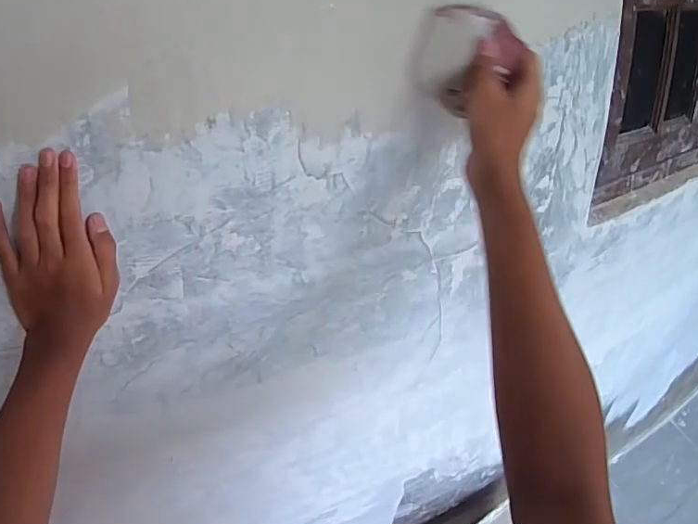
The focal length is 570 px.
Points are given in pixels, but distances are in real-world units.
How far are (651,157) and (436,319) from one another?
0.488 meters

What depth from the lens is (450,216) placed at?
621 millimetres

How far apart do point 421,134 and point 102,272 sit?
0.319 meters

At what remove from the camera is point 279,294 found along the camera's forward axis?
564 millimetres

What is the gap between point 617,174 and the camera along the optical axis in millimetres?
817

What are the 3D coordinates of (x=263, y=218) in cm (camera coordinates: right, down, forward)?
(-7.7, -3.9, 50.3)

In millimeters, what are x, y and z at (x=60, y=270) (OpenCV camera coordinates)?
(-222, 11, 402)

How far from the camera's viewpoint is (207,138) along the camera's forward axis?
1.422 feet

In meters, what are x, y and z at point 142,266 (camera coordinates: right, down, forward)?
(-0.177, 0.006, 0.469)

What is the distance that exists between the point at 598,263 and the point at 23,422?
2.668ft

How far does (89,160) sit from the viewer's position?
15.57 inches

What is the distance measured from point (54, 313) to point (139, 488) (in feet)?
1.202

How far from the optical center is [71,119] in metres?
0.371

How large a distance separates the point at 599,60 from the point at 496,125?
0.293m

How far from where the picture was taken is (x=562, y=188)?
0.696 m

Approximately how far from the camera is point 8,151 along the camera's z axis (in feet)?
1.178

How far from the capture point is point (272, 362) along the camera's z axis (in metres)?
0.621
